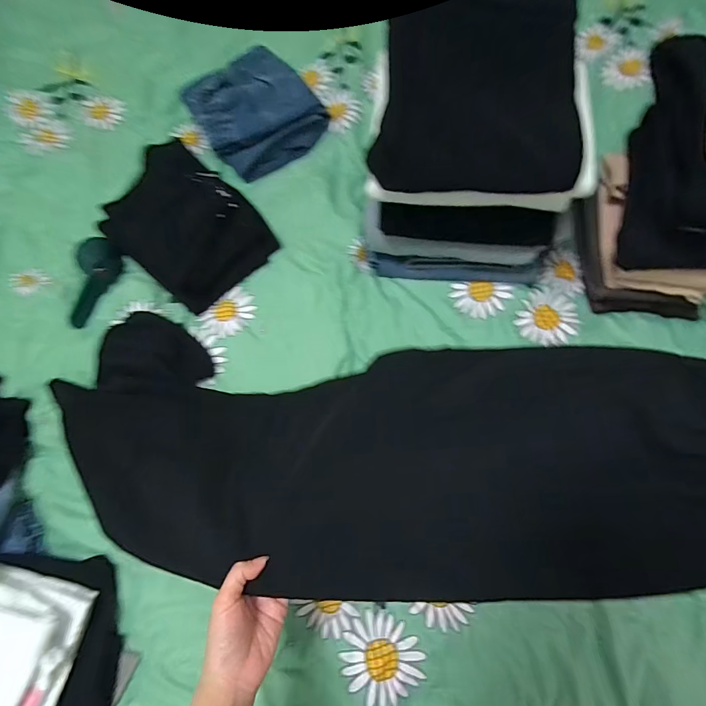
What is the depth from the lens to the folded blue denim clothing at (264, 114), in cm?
74.7
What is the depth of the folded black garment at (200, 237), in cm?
64.6
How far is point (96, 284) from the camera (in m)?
0.66
